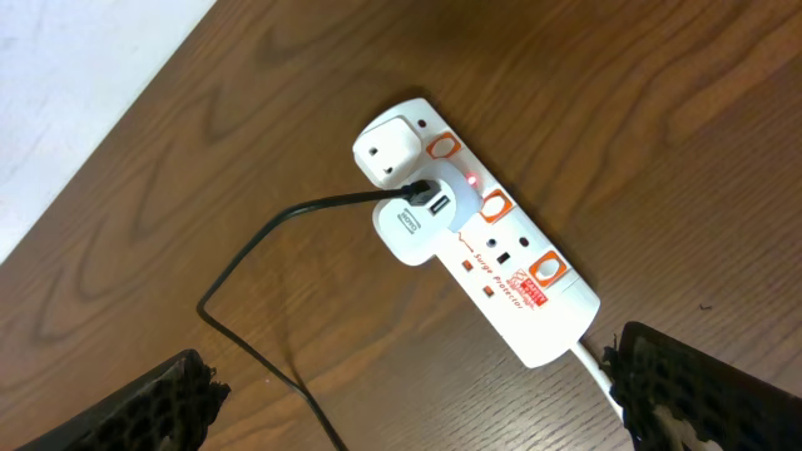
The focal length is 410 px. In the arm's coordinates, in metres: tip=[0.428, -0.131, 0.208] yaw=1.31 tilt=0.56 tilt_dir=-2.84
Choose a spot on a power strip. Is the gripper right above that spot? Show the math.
Power strip: at (519, 279)
Where the gripper would land: (489, 286)
Error right in the picture ≈ 0.019 m
Error up in the picture ≈ 0.005 m
Picture right, in the arm's axes = (cos(yaw), sin(yaw)) = (cos(1.31), sin(1.31)) = (0.258, 0.966)
Picture up, in the arm's axes = (-sin(yaw), cos(yaw)) = (-0.966, 0.258)
Move = error right * picture right + error up * picture up = 0.019 * (0.258, 0.966) + 0.005 * (-0.966, 0.258) = (0.000, 0.020) m
Goal = tip + move = (0.428, -0.131) + (0.000, 0.020) = (0.428, -0.111) m
Distance to move = sqrt(0.000^2 + 0.020^2) = 0.02000 m
Lined up (within 0.02 m)? 0.02000 >= 0.02, so no
